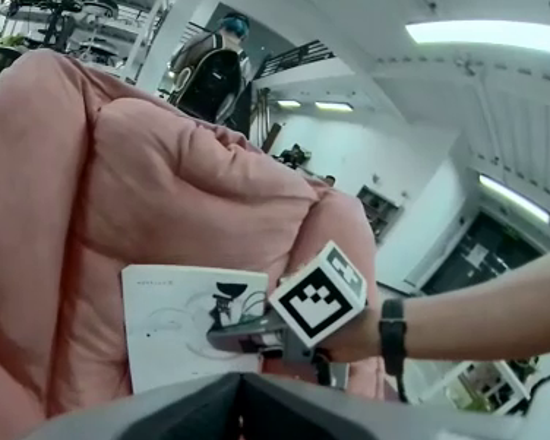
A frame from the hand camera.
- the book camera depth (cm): 24.1
